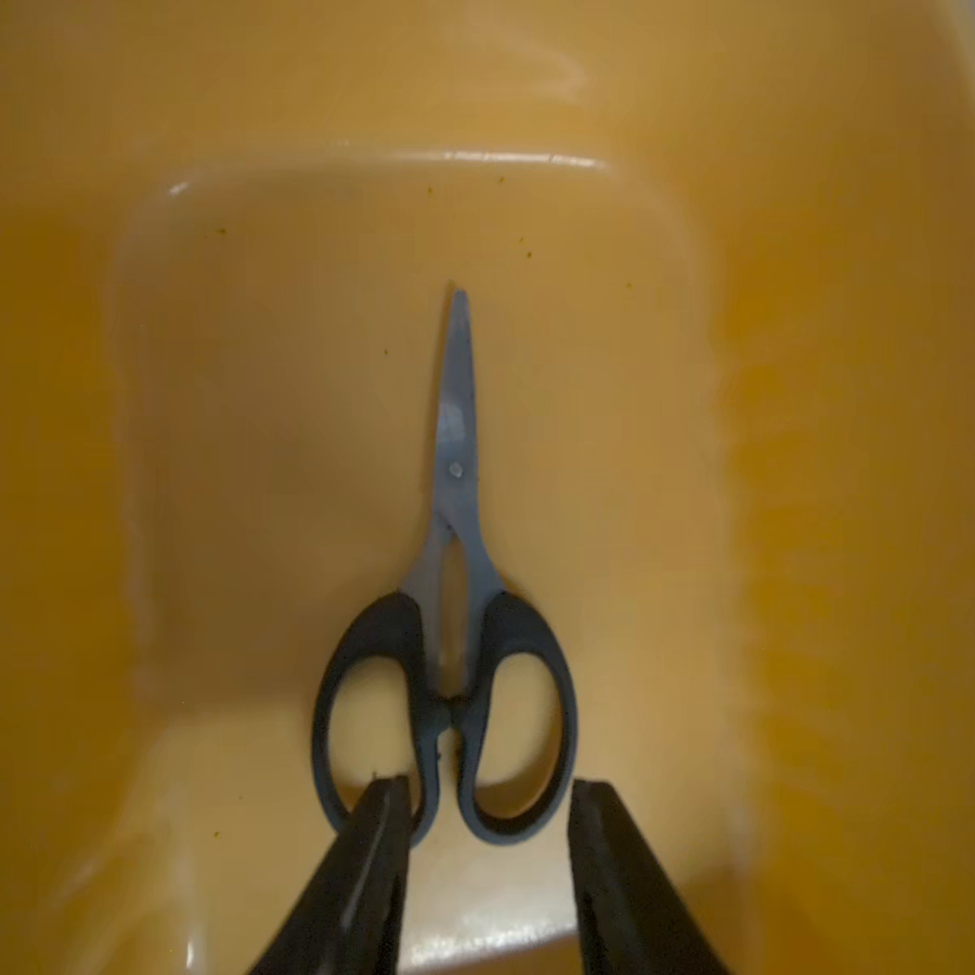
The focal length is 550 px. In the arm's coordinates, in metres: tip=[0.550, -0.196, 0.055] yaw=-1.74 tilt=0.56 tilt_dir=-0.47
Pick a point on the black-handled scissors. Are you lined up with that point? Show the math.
Black-handled scissors: pixel (396, 631)
Where the gripper would land: (460, 735)
Gap right in the image: about -0.015 m
Gap up in the image: about 0.023 m
Image right, in the arm's axes = (cos(yaw), sin(yaw)) = (cos(-1.74), sin(-1.74)) = (-0.168, -0.986)
Image up, in the arm's axes = (-sin(yaw), cos(yaw)) = (0.986, -0.168)
Move = gap right * image right + gap up * image up = -0.015 * (-0.168, -0.986) + 0.023 * (0.986, -0.168) = (0.025, 0.011) m
Goal = tip + move = (0.550, -0.196) + (0.025, 0.011) = (0.575, -0.185) m
Distance to move = sqrt(0.025^2 + 0.011^2) = 0.027 m
Lined up (within 0.02 m)? 0.027 >= 0.02, so no
